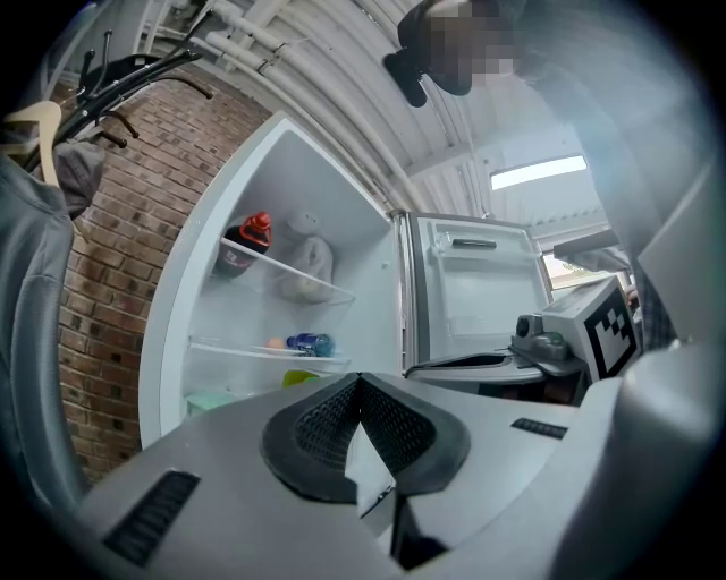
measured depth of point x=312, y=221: 0.515 meters
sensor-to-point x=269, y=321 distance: 0.584 meters
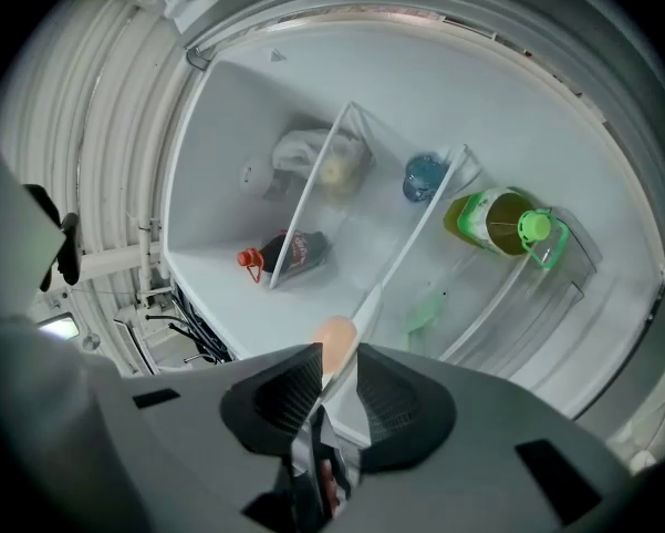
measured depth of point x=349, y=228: 0.554 meters
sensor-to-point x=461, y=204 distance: 0.288 meters
